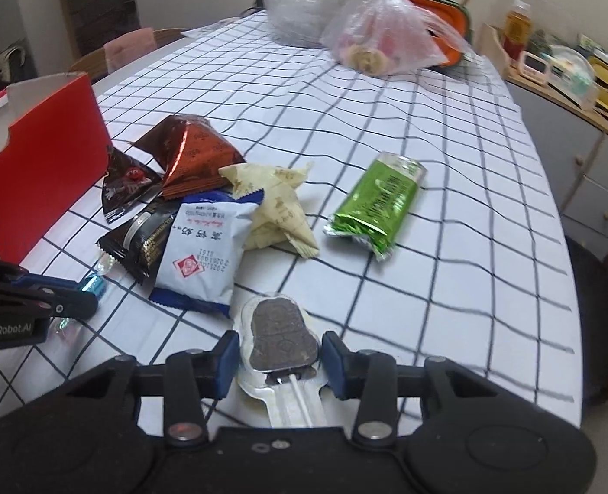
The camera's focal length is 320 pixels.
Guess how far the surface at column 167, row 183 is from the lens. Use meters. The surface at column 167, row 183 sits about 0.217 m away.
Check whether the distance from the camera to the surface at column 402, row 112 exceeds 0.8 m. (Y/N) N
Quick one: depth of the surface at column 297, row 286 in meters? Roughly 0.207 m from the viewpoint.
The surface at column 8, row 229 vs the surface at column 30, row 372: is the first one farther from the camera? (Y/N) Y
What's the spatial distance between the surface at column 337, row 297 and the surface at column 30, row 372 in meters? They're about 0.223 m apart.
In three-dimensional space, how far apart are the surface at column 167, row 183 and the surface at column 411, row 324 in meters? Roughly 0.192 m.
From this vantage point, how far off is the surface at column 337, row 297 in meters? Maybe 0.202 m.
